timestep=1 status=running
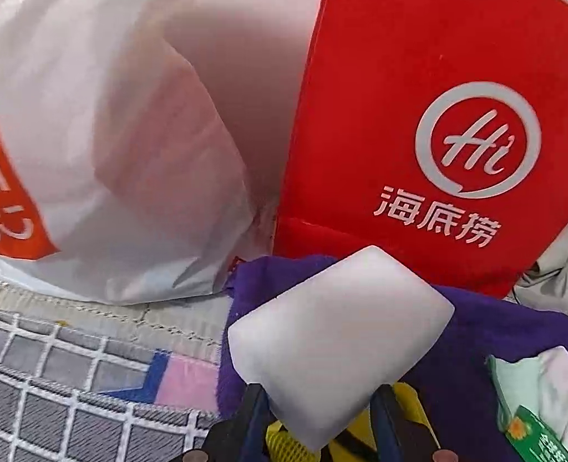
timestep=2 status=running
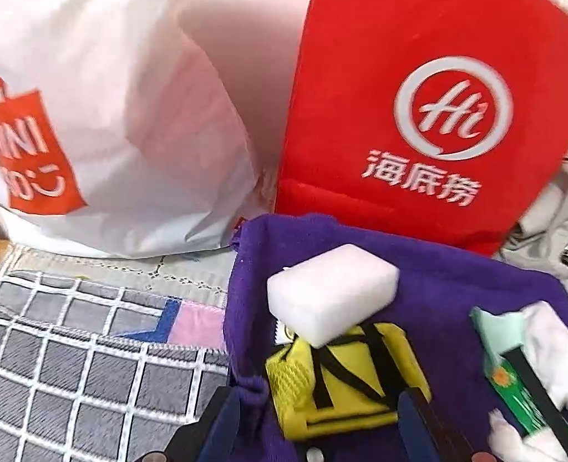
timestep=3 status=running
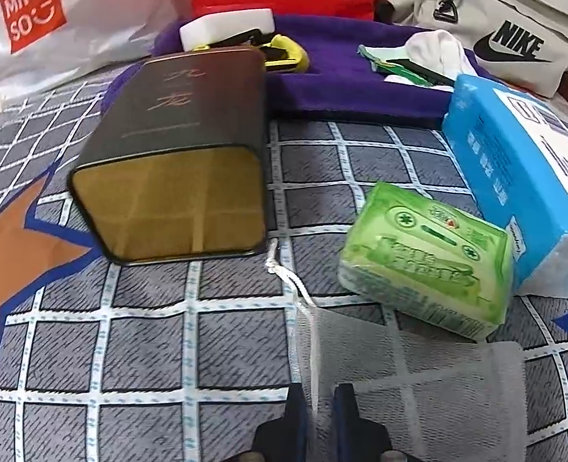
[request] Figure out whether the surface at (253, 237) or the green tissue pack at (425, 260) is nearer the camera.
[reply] Should be the green tissue pack at (425, 260).
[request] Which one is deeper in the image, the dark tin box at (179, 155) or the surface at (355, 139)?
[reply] Farther: the surface at (355, 139)
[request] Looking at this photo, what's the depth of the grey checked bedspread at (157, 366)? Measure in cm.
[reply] I'd say 12.0cm.
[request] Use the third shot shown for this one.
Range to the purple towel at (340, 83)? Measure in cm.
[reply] 21.9cm.
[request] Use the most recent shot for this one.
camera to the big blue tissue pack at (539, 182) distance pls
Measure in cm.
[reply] About 13.0cm from the camera.
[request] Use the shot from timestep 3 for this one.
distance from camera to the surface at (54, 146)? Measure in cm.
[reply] About 23.3cm from the camera.
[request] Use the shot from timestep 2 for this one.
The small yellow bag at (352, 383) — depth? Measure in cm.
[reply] I'd estimate 20.2cm.
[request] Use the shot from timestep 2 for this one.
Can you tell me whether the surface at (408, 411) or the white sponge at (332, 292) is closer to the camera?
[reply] Looks like the surface at (408, 411).
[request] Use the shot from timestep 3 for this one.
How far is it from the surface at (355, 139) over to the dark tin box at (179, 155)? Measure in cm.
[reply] About 14.5cm.
